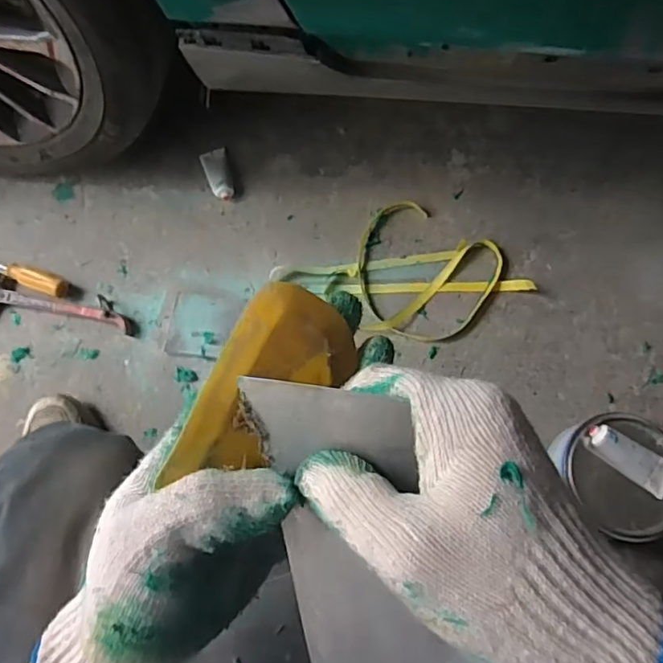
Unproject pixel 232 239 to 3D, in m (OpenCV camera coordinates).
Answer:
(-0.158, -0.151, 0.896)

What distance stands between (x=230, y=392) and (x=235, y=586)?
8.7 cm

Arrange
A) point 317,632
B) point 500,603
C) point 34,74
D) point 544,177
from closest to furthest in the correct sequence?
point 500,603, point 317,632, point 34,74, point 544,177

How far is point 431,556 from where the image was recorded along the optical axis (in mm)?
173

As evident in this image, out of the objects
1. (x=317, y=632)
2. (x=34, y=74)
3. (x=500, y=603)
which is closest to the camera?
(x=500, y=603)

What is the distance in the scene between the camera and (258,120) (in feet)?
3.128

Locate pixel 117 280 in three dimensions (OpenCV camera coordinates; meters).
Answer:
(-0.332, -0.083, 0.877)

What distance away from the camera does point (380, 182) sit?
0.913 m

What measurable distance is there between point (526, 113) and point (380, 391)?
2.815 feet

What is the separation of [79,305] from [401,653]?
77.6 centimetres

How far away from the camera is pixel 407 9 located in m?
0.563

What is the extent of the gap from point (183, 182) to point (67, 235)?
20.2 centimetres

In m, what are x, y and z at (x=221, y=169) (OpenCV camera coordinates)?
(-0.182, -0.273, 0.922)

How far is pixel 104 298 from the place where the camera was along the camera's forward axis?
0.862 metres

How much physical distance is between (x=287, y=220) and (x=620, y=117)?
57.2 centimetres

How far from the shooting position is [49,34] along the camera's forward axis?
2.128 ft

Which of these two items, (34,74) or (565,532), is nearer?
(565,532)

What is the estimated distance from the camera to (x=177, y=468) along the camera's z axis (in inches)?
8.66

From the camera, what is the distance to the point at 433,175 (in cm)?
91.1

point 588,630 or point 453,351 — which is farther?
point 453,351

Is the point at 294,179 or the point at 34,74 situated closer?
the point at 34,74

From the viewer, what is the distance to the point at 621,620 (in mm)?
174

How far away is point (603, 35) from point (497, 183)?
0.358 metres
